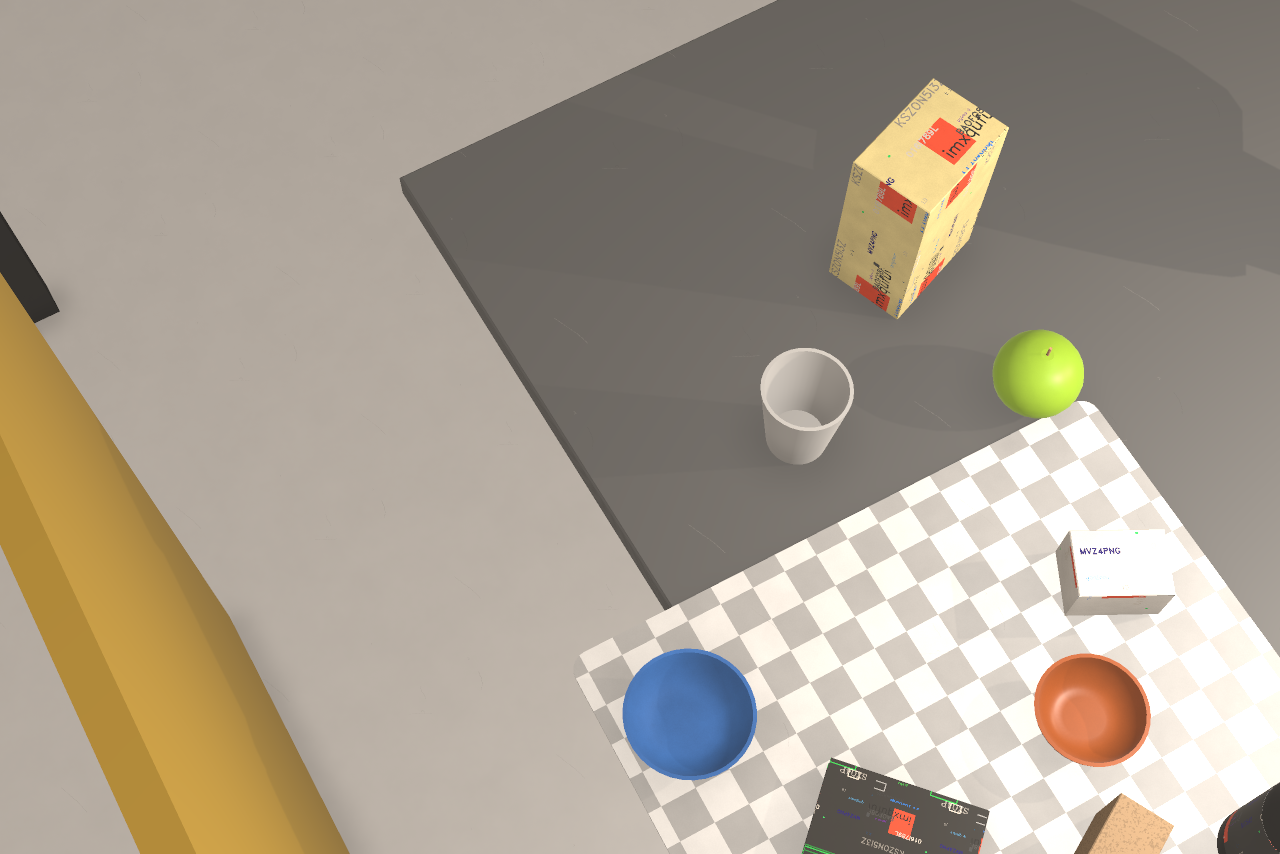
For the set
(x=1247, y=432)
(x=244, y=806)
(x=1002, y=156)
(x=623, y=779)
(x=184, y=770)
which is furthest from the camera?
(x=623, y=779)

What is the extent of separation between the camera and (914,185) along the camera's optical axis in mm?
1235

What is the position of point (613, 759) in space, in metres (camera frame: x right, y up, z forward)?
(-0.031, -0.395, 1.937)

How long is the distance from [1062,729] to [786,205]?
50.2cm

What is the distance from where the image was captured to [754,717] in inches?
46.90

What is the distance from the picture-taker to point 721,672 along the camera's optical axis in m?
1.215

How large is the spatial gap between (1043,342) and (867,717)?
32.7 centimetres

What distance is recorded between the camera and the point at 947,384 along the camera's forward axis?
4.417 ft

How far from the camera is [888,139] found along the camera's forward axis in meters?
1.253

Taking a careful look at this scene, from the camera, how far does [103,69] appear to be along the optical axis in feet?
7.763

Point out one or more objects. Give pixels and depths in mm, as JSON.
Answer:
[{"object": "box", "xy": [915, 197], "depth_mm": 1231}]

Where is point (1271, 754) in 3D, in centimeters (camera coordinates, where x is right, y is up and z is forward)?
(47.0, -24.4, 121.3)

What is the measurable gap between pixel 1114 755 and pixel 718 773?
292 millimetres

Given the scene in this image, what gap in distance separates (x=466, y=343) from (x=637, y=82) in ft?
2.509

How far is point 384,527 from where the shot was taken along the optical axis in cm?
206.2

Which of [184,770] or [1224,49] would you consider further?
[1224,49]

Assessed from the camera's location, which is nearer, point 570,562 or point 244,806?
point 244,806

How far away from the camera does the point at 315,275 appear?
2.220m
